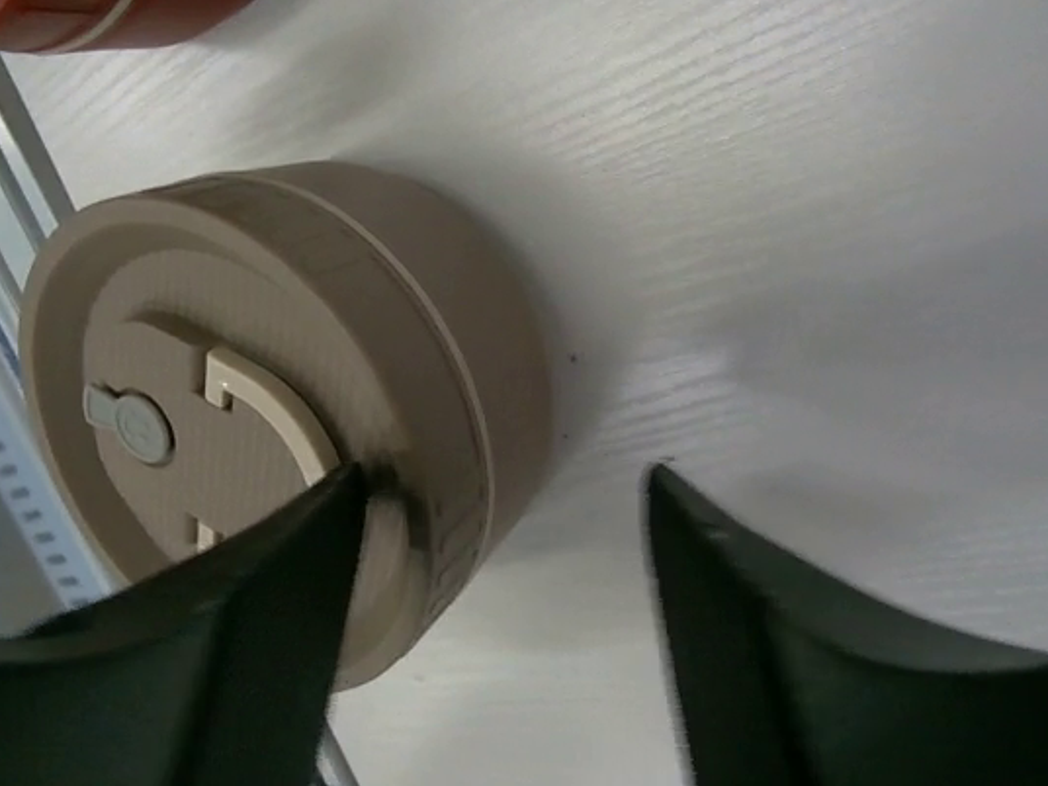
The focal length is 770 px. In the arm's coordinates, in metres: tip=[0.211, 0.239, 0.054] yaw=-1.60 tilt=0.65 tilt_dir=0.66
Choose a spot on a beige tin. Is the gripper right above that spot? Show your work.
Beige tin: at (264, 417)
Going straight down, the gripper lands at: (580, 397)
Offset right in the image ~ -0.043 m
Offset up in the image ~ 0.010 m (measured parallel to the ground, though from here the point appears below the landing spot)
Image right, in the arm's axes = (cos(yaw), sin(yaw)) = (cos(-1.60), sin(-1.60)) = (-0.029, -1.000)
Image up, in the arm's axes = (-sin(yaw), cos(yaw)) = (1.000, -0.029)
Move = offset right * image right + offset up * image up = -0.043 * (-0.029, -1.000) + 0.010 * (1.000, -0.029) = (0.011, 0.043) m
Goal = tip + move = (0.211, 0.239) + (0.011, 0.043) = (0.222, 0.282) m
Distance to move = sqrt(0.011**2 + 0.043**2) = 0.044 m
Lined up (within 0.02 m)? 0.044 >= 0.02, so no
